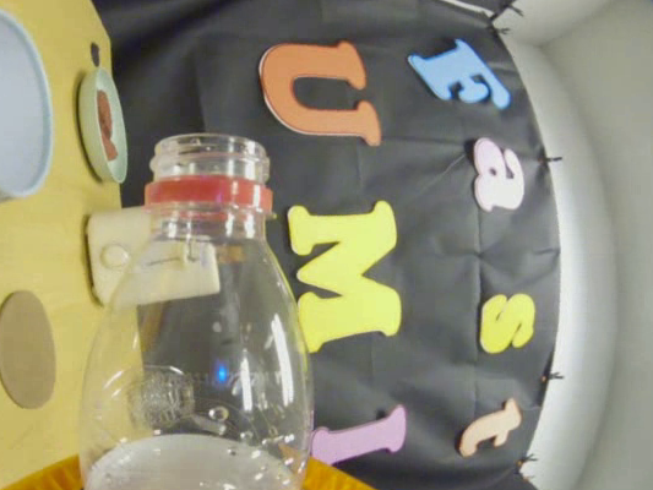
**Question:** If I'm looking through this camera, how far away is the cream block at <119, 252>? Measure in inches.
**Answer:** Estimated at 15.6 inches.

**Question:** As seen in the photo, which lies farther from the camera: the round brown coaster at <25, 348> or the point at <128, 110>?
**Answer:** The point at <128, 110> is the more distant one.

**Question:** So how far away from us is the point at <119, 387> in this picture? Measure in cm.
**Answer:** The camera is 7.4 centimeters from the point at <119, 387>.

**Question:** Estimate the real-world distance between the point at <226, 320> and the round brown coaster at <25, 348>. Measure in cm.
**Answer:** My estimate is 22.9 centimeters.

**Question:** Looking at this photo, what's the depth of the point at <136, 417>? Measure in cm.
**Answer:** The camera is 7.2 centimeters from the point at <136, 417>.

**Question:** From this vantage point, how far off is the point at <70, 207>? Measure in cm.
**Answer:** Its depth is about 37.0 centimeters.

